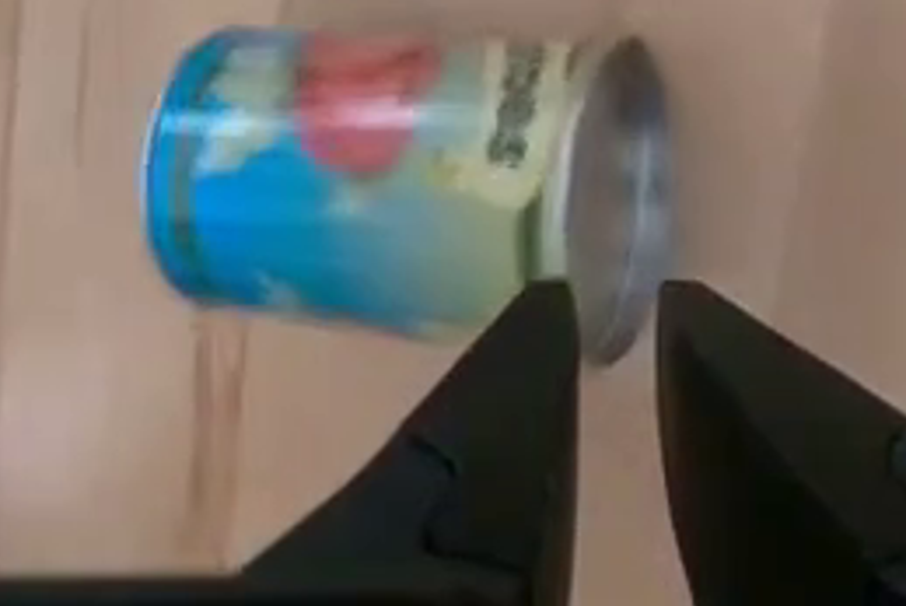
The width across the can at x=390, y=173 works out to 6.0 centimetres.
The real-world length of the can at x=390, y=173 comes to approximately 11.3 centimetres.
